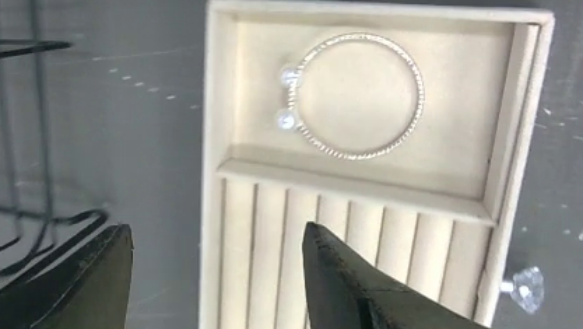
Give me the fingertip distance to the pale slotted tray at (229,252).
A) 8.6 in
B) 3.4 in
C) 5.4 in
D) 13.8 in
C
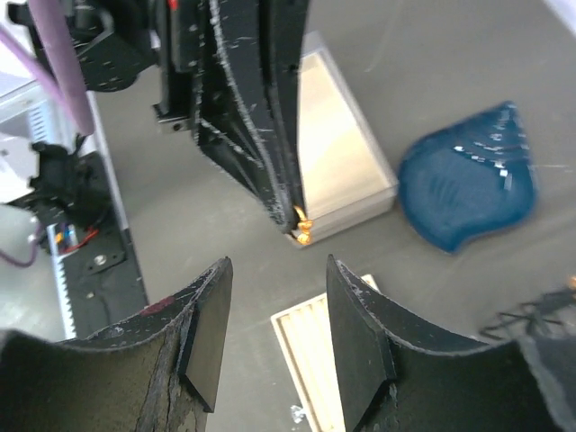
Give me the fingertip distance to the blue pouch at (469,175).
A) 15.4 in
B) 32.0 in
A
